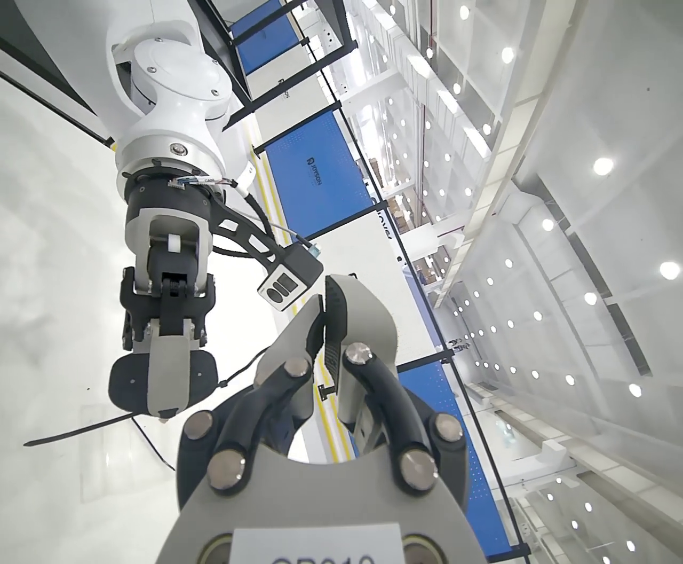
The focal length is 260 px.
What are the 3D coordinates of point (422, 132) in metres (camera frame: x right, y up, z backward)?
(1.351, 2.161, -4.166)

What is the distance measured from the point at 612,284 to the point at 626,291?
14.0cm

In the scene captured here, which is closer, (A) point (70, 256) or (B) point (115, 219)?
(A) point (70, 256)

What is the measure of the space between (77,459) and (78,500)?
0.119 feet

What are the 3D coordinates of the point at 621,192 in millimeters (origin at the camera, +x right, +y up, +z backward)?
(2490, 661, -2149)

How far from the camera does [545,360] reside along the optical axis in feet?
13.124

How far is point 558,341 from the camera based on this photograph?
3602mm

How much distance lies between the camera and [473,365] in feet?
17.027

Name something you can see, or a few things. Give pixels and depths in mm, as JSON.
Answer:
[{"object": "strap", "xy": [244, 368], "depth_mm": 491}]

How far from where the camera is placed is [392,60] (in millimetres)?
3468

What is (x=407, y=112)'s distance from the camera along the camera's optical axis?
411.9 centimetres

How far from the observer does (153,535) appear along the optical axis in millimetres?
252

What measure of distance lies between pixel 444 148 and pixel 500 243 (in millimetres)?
1690

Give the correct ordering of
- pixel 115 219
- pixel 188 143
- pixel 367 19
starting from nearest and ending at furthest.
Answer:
pixel 188 143
pixel 115 219
pixel 367 19

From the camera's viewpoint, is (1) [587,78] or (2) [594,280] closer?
(1) [587,78]

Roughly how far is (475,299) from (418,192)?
98.61 inches

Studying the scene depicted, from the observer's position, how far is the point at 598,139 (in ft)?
7.115

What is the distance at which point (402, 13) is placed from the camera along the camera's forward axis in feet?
10.703
